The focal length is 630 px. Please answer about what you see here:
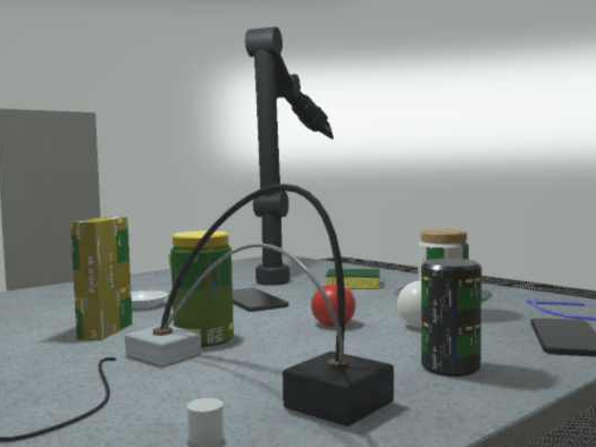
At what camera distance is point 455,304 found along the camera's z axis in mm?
677

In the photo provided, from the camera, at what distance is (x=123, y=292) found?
0.913 m

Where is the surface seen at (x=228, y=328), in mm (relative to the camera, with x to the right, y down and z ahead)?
(-92, 139, 830)

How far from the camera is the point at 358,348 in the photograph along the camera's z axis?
2.617ft

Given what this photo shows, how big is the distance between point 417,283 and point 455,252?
76mm

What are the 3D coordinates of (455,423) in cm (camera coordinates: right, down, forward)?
(14.1, 18.0, 56.3)

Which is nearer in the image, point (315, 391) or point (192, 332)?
point (315, 391)

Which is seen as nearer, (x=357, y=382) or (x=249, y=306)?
(x=357, y=382)

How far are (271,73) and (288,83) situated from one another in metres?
0.199

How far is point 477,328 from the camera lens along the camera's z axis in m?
0.689

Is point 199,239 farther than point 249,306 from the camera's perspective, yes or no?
No

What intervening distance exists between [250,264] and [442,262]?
844 mm

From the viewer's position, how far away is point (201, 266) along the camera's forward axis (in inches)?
31.51

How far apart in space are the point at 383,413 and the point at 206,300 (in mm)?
304

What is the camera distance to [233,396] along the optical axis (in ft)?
2.093

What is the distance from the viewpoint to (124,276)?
36.08 inches

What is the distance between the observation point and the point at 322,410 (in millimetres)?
574

